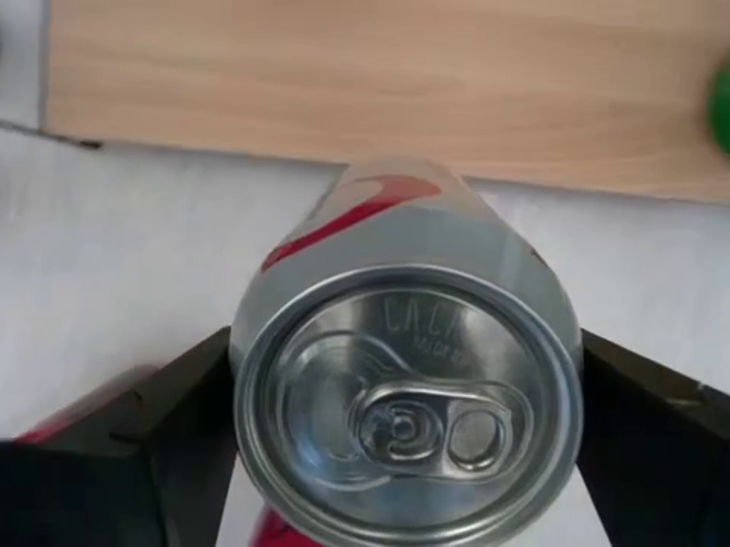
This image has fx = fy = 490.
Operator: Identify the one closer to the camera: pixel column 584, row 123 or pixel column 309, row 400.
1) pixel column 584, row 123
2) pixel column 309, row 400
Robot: 2)
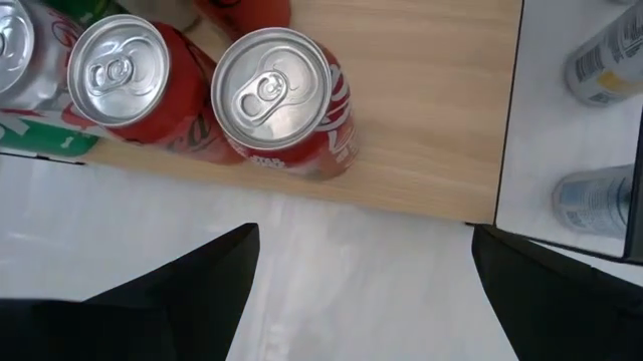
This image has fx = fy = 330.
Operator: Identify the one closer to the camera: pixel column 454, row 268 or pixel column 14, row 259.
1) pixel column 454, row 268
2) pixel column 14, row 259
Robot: 1)
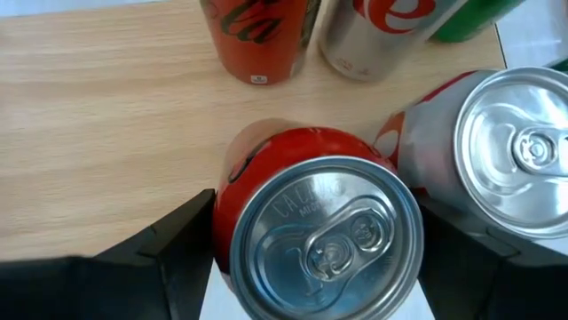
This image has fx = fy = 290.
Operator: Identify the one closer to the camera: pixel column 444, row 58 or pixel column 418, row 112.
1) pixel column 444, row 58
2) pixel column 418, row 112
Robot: 2)
